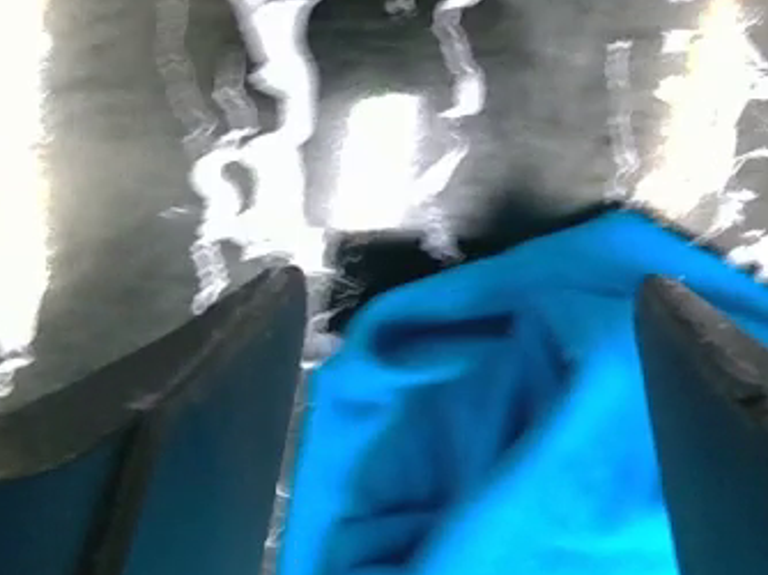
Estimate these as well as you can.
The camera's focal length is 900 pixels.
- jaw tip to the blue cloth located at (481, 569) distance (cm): 8.3
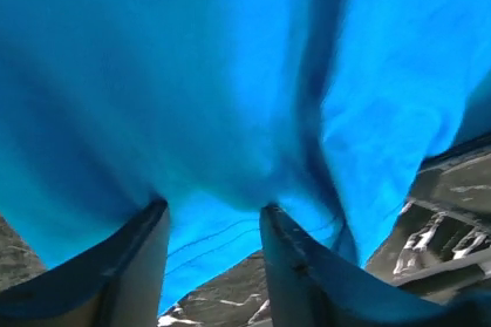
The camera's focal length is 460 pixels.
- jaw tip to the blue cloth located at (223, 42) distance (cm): 6.0
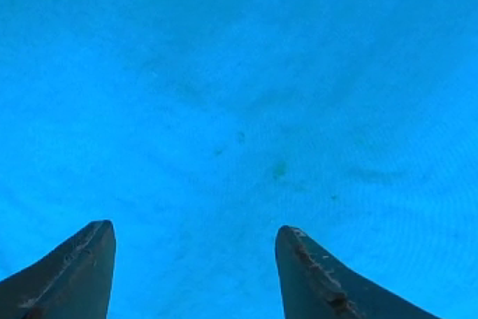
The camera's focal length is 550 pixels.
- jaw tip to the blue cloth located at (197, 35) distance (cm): 9.3
